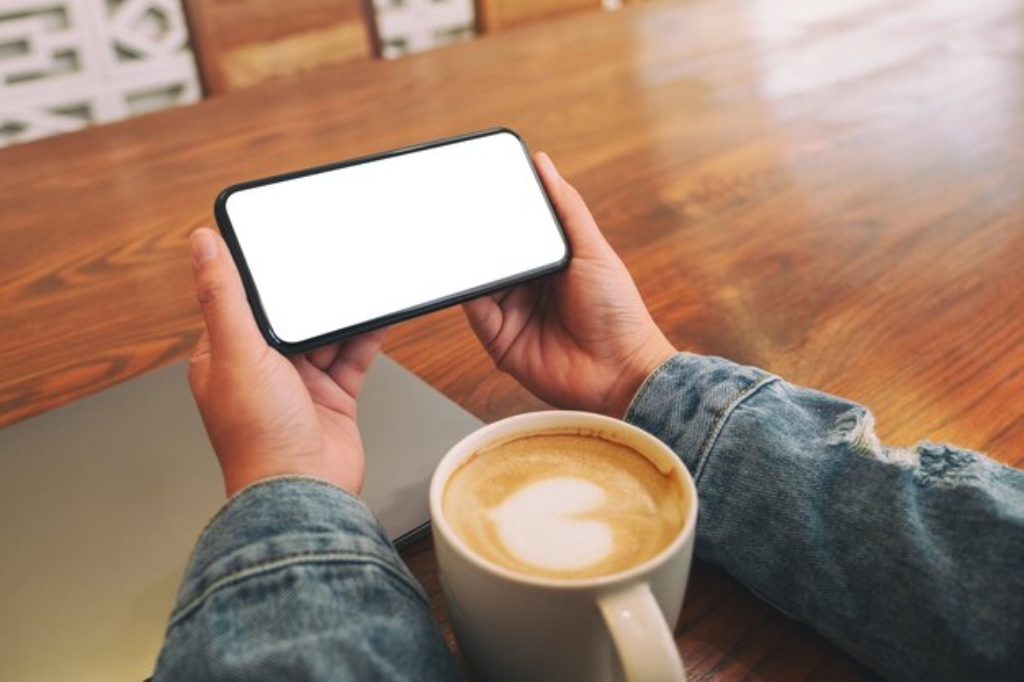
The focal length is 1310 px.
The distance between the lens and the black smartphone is 586mm.
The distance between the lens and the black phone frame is 575mm.
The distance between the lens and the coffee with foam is 475mm.
